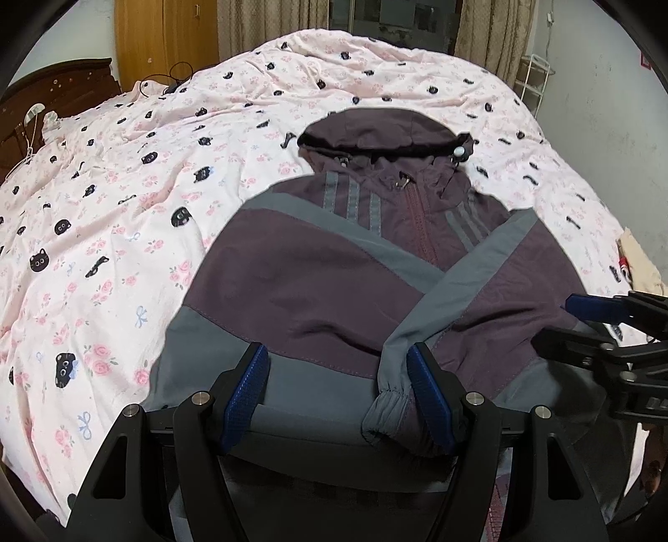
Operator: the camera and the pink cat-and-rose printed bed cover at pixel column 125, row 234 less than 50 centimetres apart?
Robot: Yes.
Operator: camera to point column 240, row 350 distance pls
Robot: Approx. 11.8 centimetres.
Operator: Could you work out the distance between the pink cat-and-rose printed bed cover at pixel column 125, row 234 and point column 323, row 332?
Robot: Approx. 24.1 centimetres.
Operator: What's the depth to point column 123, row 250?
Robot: Approx. 18.7 centimetres.
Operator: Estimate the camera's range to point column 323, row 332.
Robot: Approx. 12.8 centimetres.
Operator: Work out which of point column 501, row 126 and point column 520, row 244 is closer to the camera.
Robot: Point column 520, row 244.
